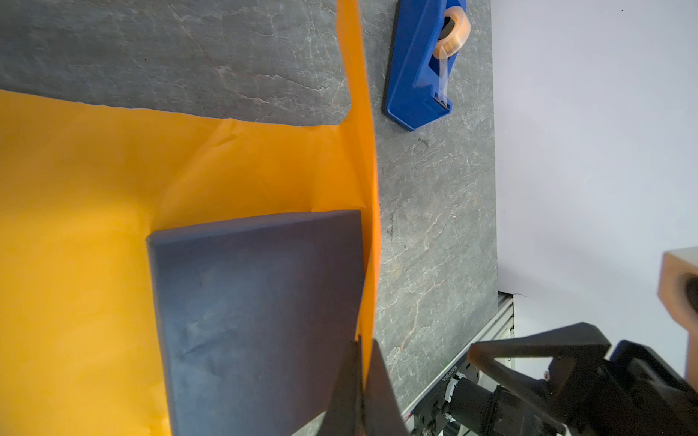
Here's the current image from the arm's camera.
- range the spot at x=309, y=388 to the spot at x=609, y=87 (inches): 25.7
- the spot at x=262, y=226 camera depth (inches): 6.1
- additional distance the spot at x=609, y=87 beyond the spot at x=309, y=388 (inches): 10.3
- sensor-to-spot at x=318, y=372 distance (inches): 7.1
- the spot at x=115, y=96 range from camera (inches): 6.5
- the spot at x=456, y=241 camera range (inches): 17.6
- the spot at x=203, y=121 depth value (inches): 7.7
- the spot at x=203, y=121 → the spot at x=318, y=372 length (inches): 7.5
